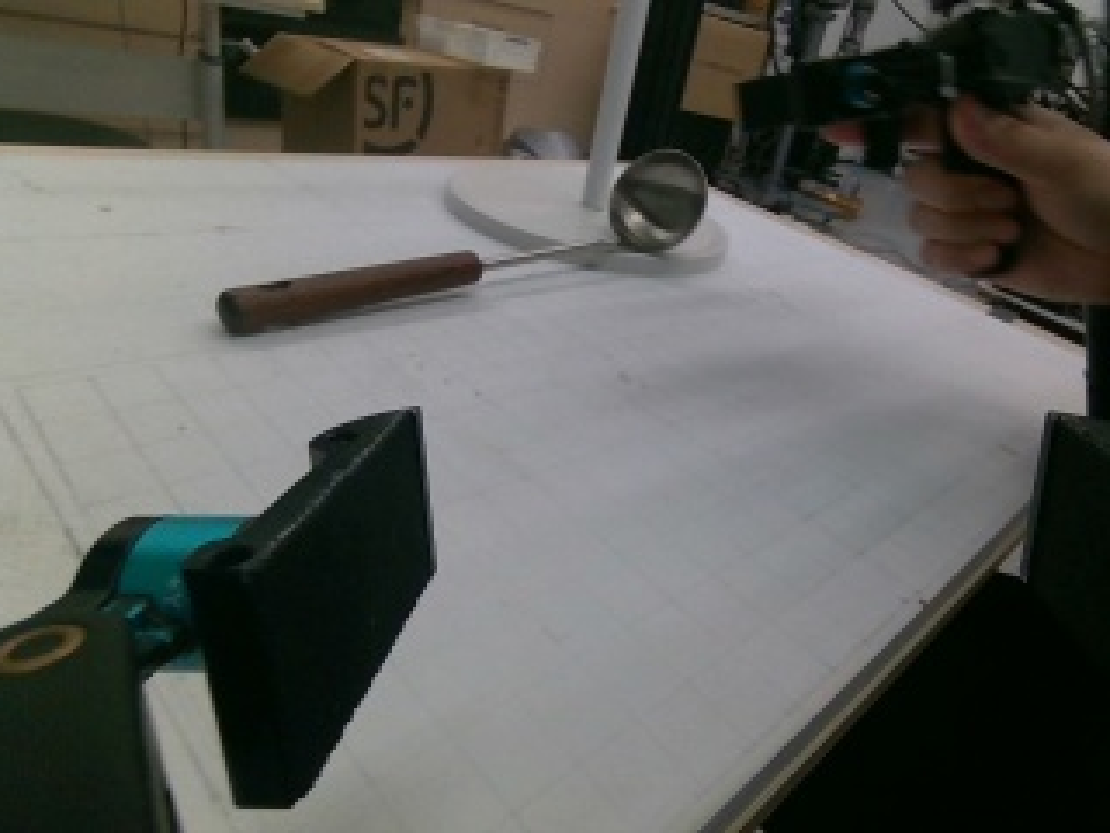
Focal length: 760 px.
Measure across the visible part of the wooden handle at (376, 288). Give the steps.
True span ~ 12.4 cm
Edge pixels: (220, 314), (481, 271)
Apparent span = sqrt((481 - 220)**2 + (314 - 271)**2) = 265 px
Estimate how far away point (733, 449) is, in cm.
31.7
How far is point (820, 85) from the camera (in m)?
0.31
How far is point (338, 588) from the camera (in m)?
0.08
